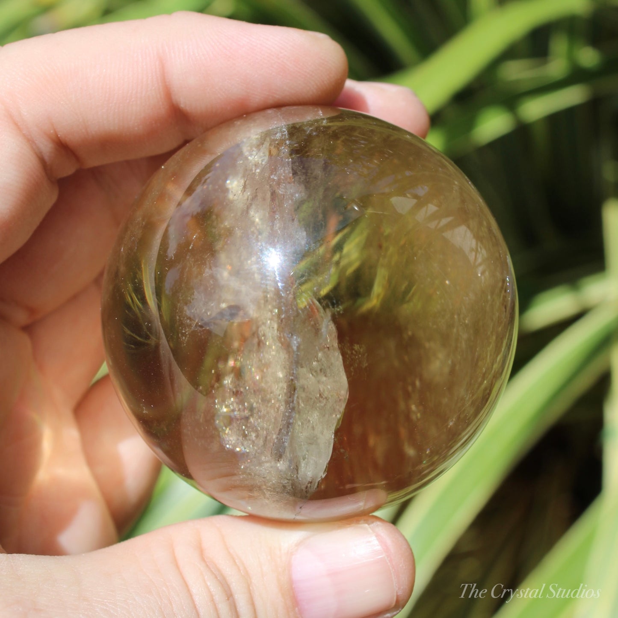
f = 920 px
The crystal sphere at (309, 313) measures 6.5 cm across.
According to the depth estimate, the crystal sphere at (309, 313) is 14.0 cm from the camera.
